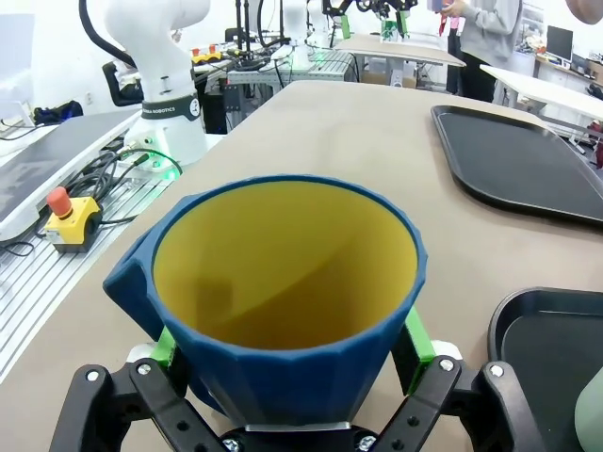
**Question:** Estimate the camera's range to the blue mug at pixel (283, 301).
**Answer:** About 148 millimeters.

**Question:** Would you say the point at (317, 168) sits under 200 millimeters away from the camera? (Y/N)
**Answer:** N.

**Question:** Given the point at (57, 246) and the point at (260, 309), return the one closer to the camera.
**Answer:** The point at (260, 309).

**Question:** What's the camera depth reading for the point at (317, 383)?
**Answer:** About 72 millimeters.

